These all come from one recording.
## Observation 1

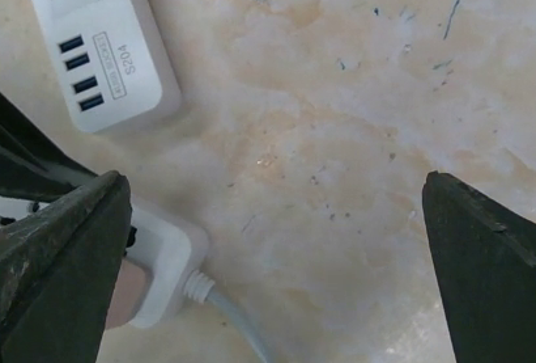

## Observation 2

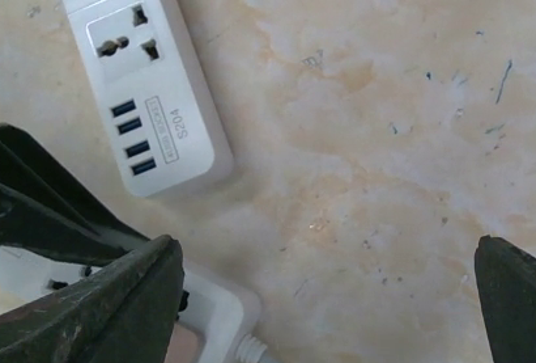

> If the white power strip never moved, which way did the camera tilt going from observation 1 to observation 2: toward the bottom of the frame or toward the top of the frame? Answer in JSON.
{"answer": "toward the top of the frame"}
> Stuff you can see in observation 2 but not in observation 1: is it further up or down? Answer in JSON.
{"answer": "up"}
